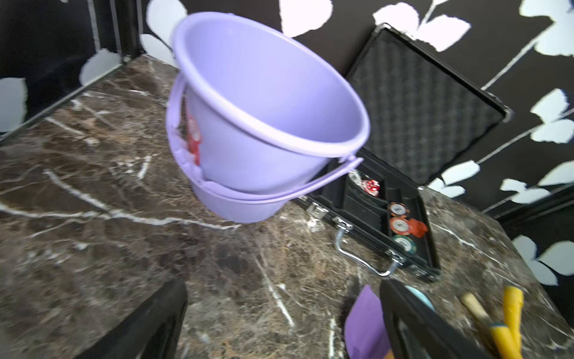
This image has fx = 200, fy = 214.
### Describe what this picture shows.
A tilted light purple bucket is seen above a brown marble-patterned surface, with an open black case holding small round items behind it, some purple and yellow objects at the lower right, and dark wallpaper with white leaves in the background.

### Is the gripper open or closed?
The gripper is open, with its two dark fingers spread well apart.

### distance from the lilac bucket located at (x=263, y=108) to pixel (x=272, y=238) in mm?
Roughly 189 mm

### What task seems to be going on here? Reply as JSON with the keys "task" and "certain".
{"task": "moving or sorting items on a tabletop", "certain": false}

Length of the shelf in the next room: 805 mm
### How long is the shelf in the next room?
The shelf in the next room is 805 mm long.

